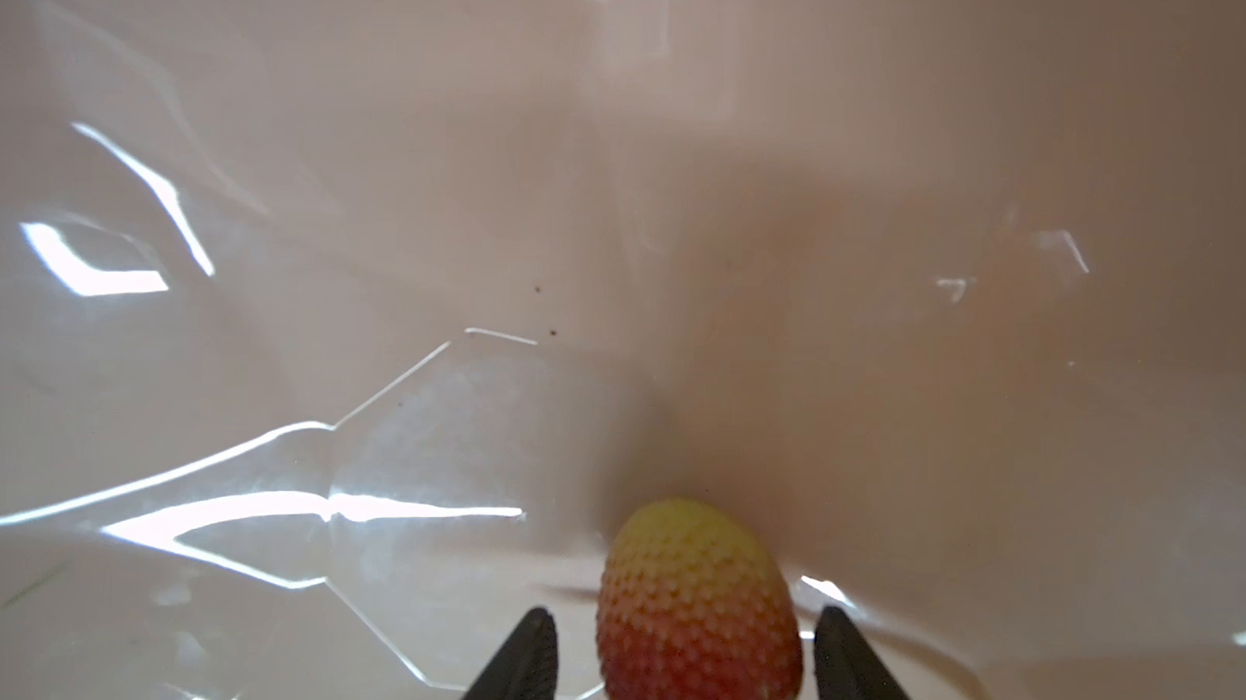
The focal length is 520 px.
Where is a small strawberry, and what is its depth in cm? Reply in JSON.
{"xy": [696, 622], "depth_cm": 8.9}
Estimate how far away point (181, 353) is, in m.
0.083
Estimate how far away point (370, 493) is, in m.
0.098
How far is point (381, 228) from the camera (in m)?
0.079
